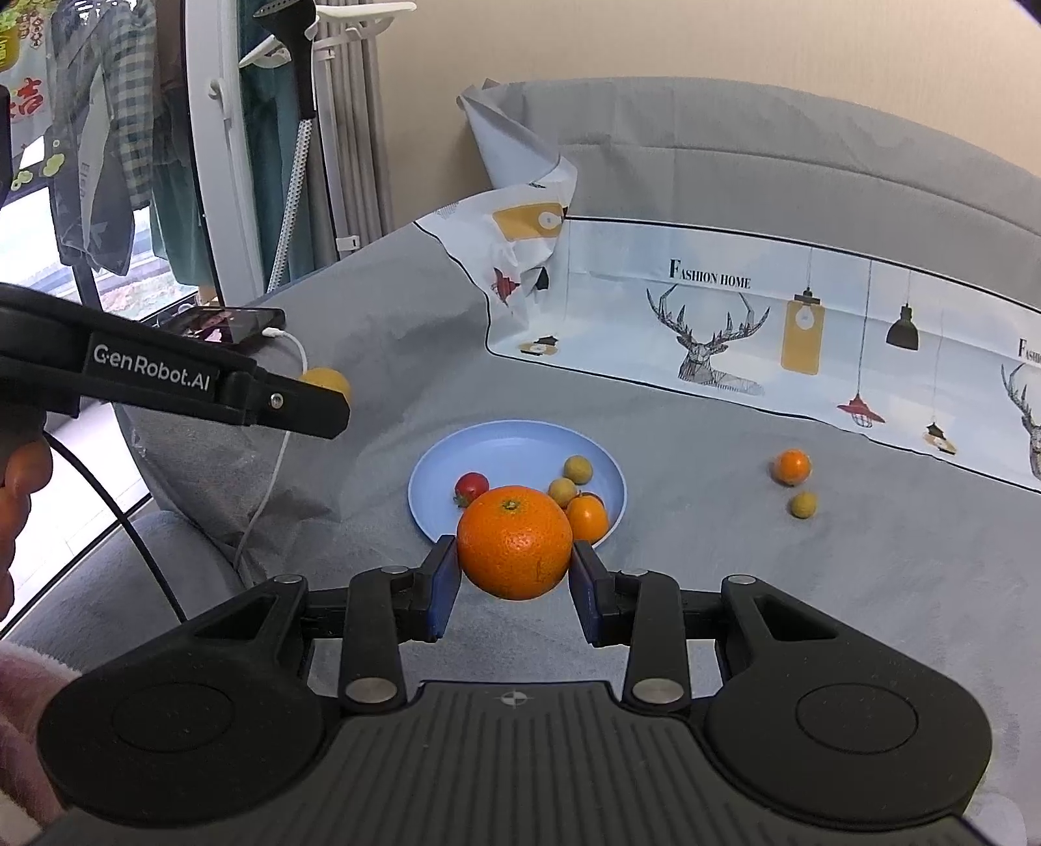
> How wide does the hand have to open to take the orange @ column 511, row 535? Measure in cm. Number only.
3.1
> What distance is the light blue bowl from the camera at? Measure in cm. Number only.
49.4
> Which one is closer up, the small yellow fruit @ column 576, row 468 or the orange @ column 511, row 535?
orange
